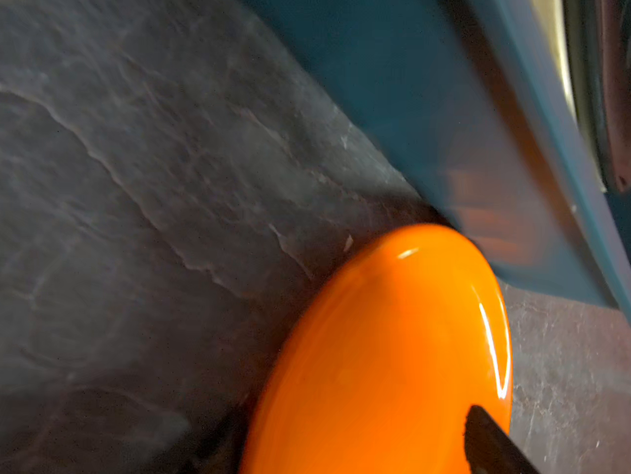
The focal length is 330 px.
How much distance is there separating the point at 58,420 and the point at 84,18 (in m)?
0.081

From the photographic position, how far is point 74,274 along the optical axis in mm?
80

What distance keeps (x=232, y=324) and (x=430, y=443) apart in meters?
0.094

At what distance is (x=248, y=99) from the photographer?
0.332 ft

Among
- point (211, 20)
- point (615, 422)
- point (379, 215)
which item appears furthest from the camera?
point (615, 422)

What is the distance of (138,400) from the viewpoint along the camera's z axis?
0.087m

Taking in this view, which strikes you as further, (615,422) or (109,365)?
(615,422)

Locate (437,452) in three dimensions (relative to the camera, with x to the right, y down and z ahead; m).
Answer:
(0.051, 0.083, 0.133)

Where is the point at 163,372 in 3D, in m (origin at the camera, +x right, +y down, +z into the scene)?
(-0.038, 0.032, 0.090)

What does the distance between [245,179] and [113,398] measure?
0.060 metres

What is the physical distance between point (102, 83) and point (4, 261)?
0.131 feet

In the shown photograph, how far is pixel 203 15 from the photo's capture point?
0.094 meters

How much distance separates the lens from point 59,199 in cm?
7.8

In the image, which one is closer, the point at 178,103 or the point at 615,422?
the point at 178,103

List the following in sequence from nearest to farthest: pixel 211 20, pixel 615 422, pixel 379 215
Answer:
pixel 211 20 < pixel 379 215 < pixel 615 422

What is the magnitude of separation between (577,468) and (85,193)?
426 mm

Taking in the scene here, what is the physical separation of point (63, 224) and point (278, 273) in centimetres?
5.3

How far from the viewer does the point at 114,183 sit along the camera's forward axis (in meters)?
0.084

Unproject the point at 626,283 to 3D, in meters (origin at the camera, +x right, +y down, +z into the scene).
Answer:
(0.099, 0.014, 0.094)

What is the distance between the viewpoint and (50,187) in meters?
0.077

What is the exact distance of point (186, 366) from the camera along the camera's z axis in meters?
0.093

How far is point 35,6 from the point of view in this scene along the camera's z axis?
0.247 ft

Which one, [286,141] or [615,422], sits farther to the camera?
[615,422]
